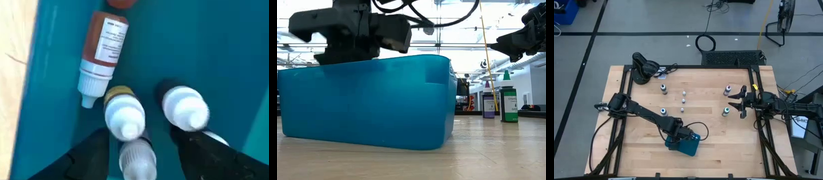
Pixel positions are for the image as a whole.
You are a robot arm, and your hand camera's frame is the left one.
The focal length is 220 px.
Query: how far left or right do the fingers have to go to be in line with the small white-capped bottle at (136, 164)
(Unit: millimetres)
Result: Left 4mm.
